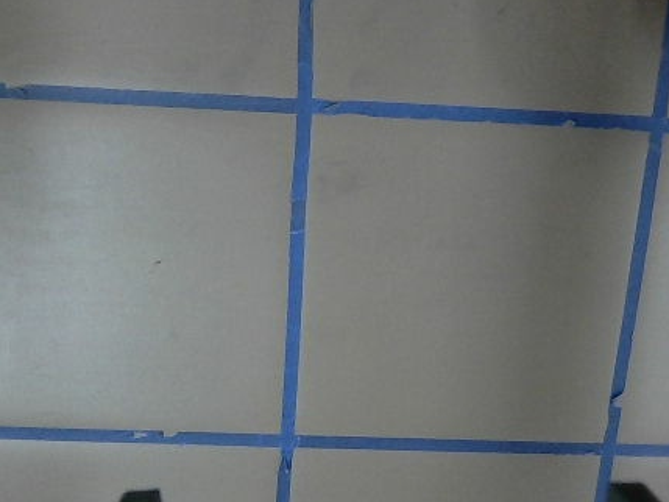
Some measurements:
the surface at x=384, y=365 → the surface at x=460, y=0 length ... 25 centimetres
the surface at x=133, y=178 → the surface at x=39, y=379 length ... 16 centimetres
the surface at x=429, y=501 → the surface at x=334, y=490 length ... 7 centimetres
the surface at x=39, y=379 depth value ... 50 centimetres
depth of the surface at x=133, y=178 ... 47 centimetres
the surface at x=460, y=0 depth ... 46 centimetres
